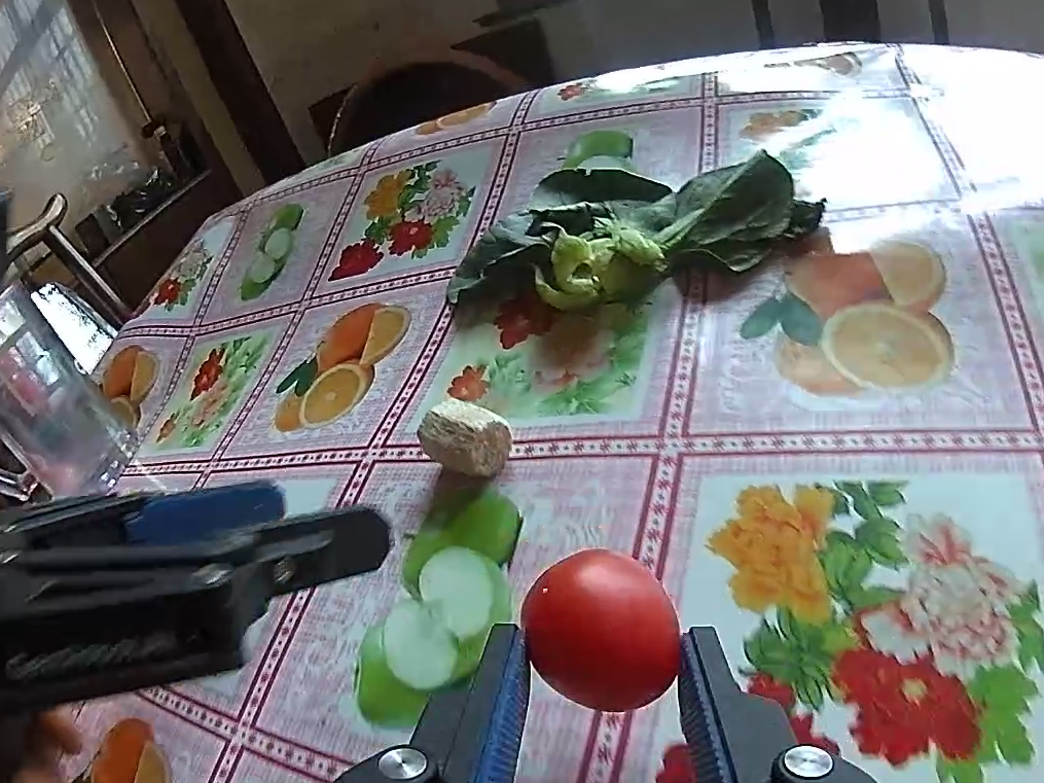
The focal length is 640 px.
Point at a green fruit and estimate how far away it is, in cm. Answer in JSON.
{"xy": [385, 698], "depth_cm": 17.2}
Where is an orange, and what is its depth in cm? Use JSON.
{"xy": [882, 345], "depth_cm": 20.2}
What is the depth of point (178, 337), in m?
0.399
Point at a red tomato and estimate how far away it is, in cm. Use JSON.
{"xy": [602, 624], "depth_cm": 11.4}
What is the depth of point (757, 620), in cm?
15.7
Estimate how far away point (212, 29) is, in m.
1.160
